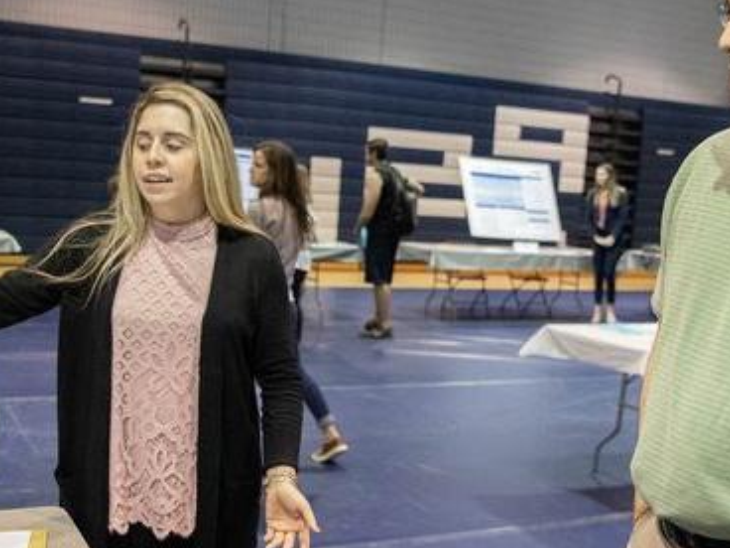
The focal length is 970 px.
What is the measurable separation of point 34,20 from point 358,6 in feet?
13.2

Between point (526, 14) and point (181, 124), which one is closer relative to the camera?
point (181, 124)

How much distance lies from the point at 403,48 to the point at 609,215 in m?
4.58

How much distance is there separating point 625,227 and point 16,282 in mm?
8438

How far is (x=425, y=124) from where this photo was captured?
12.8 meters

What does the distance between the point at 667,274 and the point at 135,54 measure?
407 inches

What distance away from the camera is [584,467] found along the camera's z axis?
15.9 feet

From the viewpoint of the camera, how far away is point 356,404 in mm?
5727

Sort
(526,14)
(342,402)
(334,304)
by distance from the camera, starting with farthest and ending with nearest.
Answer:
(526,14) > (334,304) > (342,402)

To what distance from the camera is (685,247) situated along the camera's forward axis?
4.62 feet

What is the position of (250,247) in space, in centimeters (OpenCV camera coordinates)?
(-22, -5, 186)

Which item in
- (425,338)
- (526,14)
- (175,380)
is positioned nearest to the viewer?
(175,380)

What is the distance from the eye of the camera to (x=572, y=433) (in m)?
5.49

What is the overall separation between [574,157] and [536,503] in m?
10.3

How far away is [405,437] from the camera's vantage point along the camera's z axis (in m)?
5.07

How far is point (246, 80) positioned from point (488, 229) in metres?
3.77

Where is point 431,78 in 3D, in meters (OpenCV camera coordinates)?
(0.86, -2.55, 12.79)

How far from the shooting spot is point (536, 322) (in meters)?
9.54

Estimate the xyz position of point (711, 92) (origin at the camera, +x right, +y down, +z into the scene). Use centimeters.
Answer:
(533, -279, 1520)

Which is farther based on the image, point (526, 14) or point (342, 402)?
point (526, 14)

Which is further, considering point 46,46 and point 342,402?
point 46,46

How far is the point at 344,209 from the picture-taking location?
40.9 feet

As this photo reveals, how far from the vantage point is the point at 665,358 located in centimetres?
141
